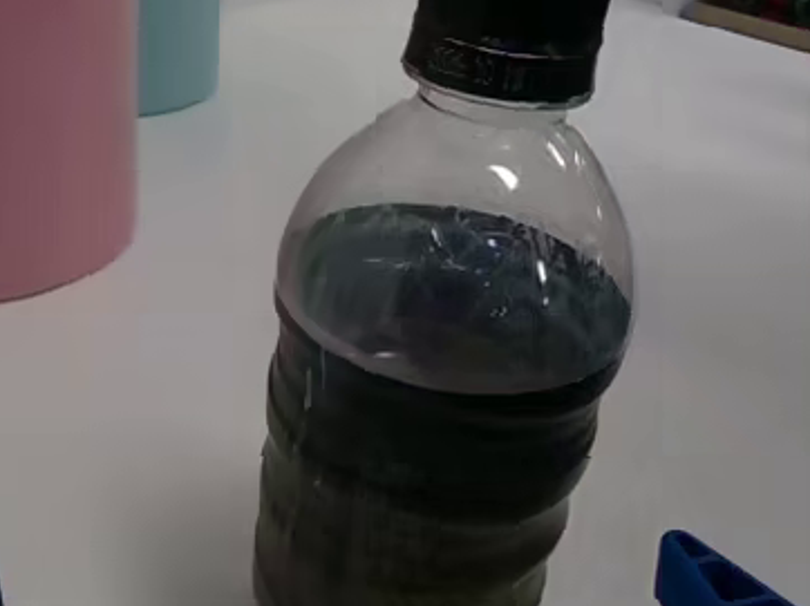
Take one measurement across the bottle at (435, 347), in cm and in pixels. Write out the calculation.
Real span ≈ 6.2 cm
Opposite edges: (281, 335), (620, 362)
Apparent span = √((620 - 281)² + (362 - 335)²) = 340 px
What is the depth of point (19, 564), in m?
0.255
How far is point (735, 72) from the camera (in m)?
0.760
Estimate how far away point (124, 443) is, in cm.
30.2
